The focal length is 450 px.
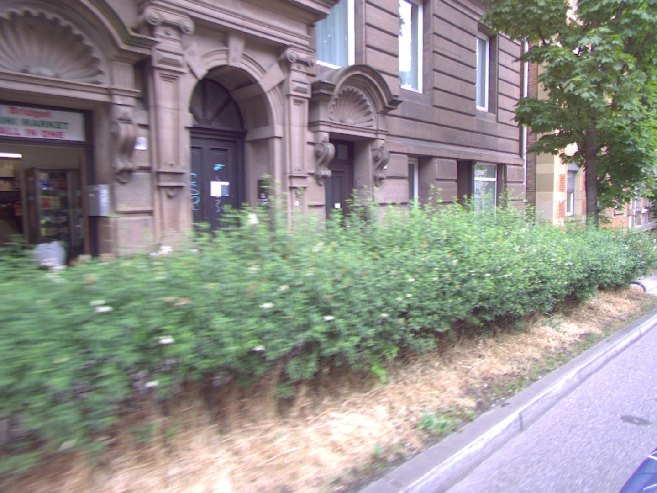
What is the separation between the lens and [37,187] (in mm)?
5719

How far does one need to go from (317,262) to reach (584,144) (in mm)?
7114

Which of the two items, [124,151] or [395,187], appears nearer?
[124,151]

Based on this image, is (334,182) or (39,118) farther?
(334,182)

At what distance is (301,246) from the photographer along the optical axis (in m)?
3.06

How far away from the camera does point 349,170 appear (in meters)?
8.39

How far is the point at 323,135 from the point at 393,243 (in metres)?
3.66

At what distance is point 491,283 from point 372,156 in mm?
4511

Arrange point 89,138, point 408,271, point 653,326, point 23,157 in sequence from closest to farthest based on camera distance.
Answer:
point 408,271, point 89,138, point 23,157, point 653,326

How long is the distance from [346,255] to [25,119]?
12.2 feet

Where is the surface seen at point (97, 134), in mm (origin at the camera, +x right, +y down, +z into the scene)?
(-2598, -1217, 4913)

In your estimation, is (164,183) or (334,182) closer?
(164,183)

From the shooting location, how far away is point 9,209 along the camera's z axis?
21.9 feet

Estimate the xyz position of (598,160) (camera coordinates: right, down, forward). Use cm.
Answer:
(483, -150, 844)

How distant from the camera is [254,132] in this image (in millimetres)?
6834

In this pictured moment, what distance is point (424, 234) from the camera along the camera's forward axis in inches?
156

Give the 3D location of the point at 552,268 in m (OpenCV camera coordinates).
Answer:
(2.48, 0.23, 5.23)

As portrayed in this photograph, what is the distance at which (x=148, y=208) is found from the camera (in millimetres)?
5112

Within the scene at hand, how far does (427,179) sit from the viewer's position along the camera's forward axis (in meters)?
9.98

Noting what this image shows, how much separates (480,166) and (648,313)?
235 inches

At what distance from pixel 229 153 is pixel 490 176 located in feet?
26.3

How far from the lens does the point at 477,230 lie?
15.3ft

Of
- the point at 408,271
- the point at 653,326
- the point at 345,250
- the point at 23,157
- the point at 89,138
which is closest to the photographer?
the point at 345,250
